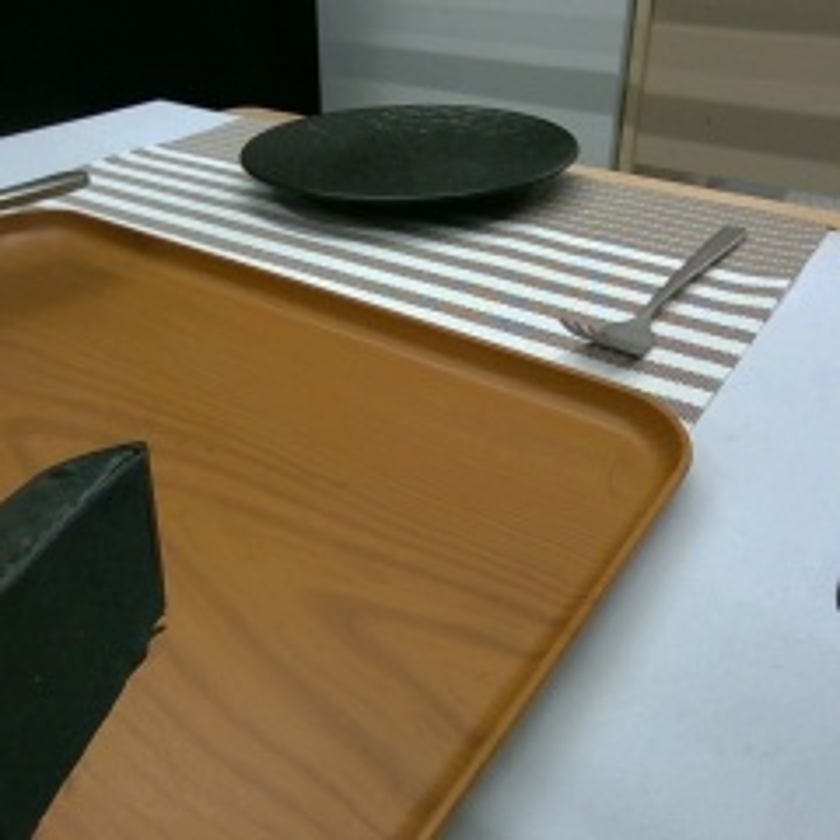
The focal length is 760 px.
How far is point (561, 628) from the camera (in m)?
0.188
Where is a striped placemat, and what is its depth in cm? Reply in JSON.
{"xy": [572, 253], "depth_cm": 38.6}
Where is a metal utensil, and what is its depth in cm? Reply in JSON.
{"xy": [628, 337], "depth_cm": 30.9}
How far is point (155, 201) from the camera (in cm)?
46.1
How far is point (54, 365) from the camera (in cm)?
29.4
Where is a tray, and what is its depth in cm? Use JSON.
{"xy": [414, 481], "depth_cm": 23.5}
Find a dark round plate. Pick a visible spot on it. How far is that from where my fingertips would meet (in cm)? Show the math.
Where the fingertips would meet: at (492, 463), depth ≈ 11.2 cm
Dark round plate: at (404, 152), depth ≈ 50.8 cm
Ahead = object depth − fingertip depth = 50.8 − 11.2 = 39.6 cm
Right of the fingertips ≈ -2.8 cm
Down from the fingertips ≈ -18.5 cm
Total distance = √(ahead² + right² + down²) = √(39.6² + (-2.8)² + (-18.5)²) = 43.8 cm
